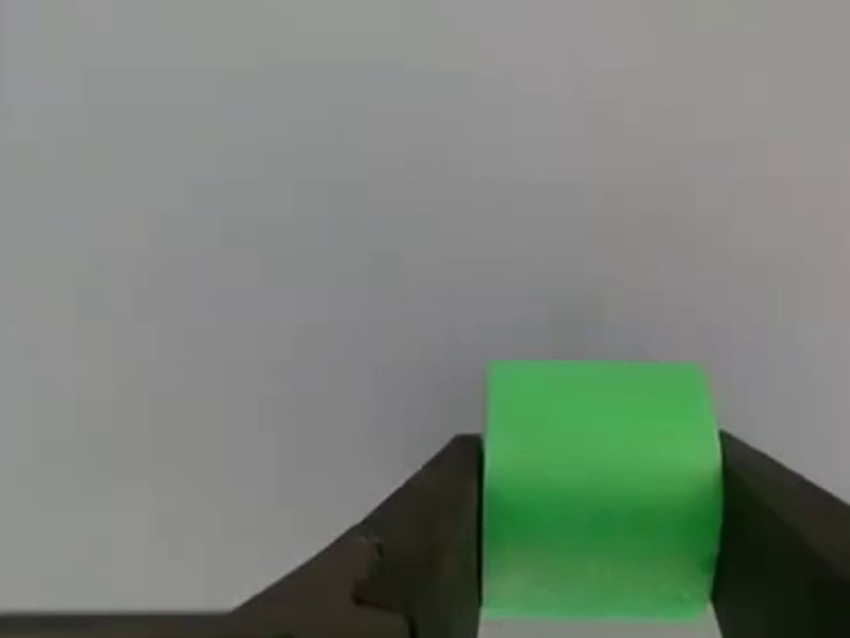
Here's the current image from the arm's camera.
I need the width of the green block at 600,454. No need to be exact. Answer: 1 inch
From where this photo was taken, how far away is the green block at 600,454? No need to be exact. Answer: 3 inches
